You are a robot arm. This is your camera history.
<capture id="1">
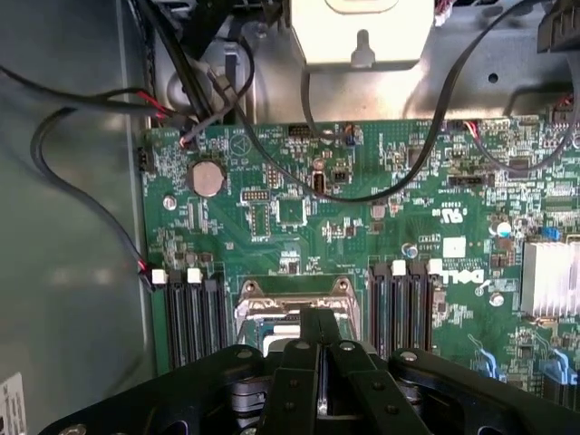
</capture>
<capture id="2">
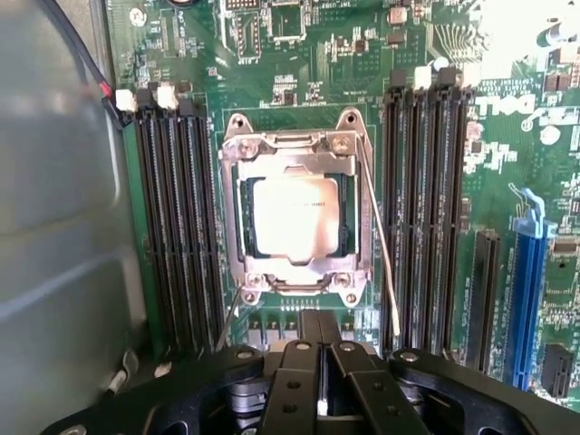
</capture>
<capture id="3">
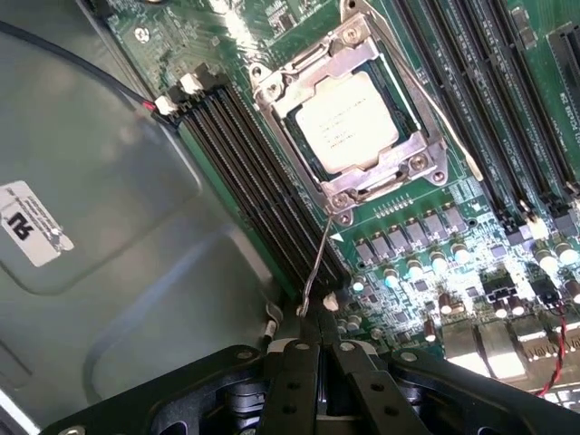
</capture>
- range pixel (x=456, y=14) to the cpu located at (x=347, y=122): 6.5 cm
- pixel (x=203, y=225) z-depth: 21.0 cm
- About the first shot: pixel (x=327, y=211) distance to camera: 21.4 cm
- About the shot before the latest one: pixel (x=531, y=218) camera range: 16.6 cm
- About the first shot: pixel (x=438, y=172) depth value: 20.9 cm
